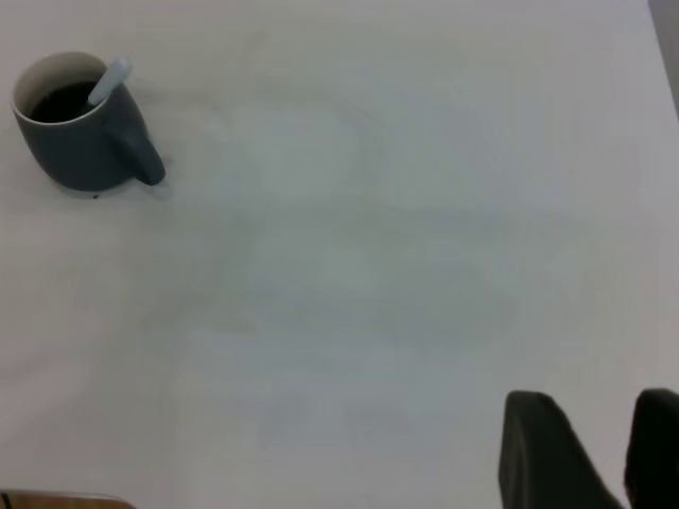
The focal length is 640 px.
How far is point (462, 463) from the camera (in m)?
0.46
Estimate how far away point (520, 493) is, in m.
0.09
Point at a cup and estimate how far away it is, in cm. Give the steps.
Location: (73, 138)
Edge pixels: (60, 53), (105, 189)
Size in pixels = √((105 - 60)² + (189 - 53)²) = 143 px
True size ≈ 11.3 cm
Depth = focal length · true size / size in pixels = 640 · 11.3 / 143 = 50.6 cm
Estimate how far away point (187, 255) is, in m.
0.54
